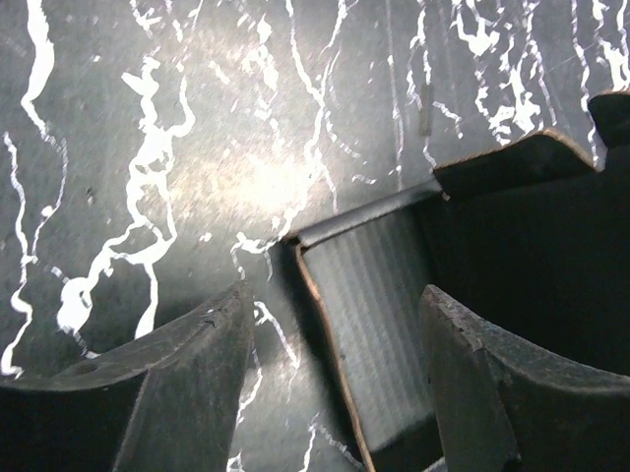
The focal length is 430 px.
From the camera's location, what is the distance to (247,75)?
0.663 feet

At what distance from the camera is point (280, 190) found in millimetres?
205

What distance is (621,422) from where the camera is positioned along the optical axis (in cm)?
4.5

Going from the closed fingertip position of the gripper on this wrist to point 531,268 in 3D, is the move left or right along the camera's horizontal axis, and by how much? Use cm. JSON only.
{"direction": "right", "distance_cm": 8.1}

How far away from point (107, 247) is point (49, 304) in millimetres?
30

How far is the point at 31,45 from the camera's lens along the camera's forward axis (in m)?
0.173

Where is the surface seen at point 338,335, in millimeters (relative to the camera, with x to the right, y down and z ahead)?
(12, 50, 213)

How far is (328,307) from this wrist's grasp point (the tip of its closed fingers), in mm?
65

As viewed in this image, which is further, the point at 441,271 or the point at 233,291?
the point at 441,271

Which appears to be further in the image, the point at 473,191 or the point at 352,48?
the point at 352,48

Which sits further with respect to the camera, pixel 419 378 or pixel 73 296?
pixel 419 378

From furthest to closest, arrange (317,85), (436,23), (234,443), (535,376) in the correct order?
(436,23)
(317,85)
(234,443)
(535,376)

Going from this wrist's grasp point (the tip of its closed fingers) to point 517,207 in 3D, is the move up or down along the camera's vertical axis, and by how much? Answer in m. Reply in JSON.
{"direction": "up", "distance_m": 0.031}

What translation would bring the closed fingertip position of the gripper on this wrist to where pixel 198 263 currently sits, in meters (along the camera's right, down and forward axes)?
(-0.058, -0.007, 0.042)

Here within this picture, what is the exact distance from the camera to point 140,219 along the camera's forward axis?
0.603 ft

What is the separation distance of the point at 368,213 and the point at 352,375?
0.273 ft

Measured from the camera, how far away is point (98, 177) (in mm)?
179

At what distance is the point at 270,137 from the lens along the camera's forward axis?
0.205m

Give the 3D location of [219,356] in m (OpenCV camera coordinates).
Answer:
(-0.024, 0.031, 0.111)

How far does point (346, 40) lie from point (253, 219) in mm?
106

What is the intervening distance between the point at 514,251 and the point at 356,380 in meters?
0.101

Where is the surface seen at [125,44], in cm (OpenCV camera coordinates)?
(-8.0, -8.1, 18.4)

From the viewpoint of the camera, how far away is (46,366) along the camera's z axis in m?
0.170

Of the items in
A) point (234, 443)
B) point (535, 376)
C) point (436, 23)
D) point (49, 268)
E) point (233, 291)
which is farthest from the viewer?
point (436, 23)

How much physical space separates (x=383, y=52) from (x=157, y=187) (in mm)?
137

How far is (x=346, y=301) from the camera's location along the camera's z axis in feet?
0.705

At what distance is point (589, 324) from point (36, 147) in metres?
0.221
